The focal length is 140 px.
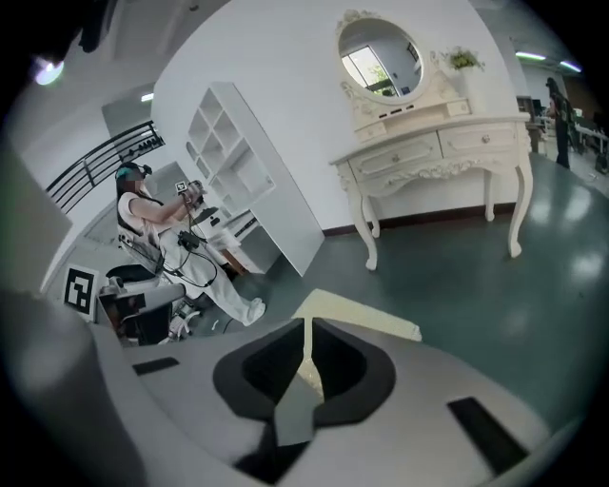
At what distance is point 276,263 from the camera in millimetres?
1717

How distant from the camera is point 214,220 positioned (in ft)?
6.357

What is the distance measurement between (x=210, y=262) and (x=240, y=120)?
115.7 centimetres

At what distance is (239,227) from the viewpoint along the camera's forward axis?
2.949 ft

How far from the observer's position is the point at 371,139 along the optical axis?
67.1 centimetres

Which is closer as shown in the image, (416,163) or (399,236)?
(416,163)

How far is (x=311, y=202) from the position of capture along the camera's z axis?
4.591ft

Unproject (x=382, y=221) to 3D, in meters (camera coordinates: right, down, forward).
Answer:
(0.667, -0.216, 1.179)

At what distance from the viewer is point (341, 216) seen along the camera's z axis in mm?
1374

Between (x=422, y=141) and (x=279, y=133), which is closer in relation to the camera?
(x=422, y=141)

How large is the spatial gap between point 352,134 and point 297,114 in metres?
0.452

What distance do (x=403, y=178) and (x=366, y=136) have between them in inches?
14.82

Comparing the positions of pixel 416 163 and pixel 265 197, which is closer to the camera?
pixel 416 163

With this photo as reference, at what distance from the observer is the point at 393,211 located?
1.073 meters

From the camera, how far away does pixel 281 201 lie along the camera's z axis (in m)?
1.166

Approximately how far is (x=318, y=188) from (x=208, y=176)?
1.343 meters

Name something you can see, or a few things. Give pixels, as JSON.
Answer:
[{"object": "dressing table", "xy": [429, 152]}]

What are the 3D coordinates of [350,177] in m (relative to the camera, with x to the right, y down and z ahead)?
(0.211, -0.327, 0.635)
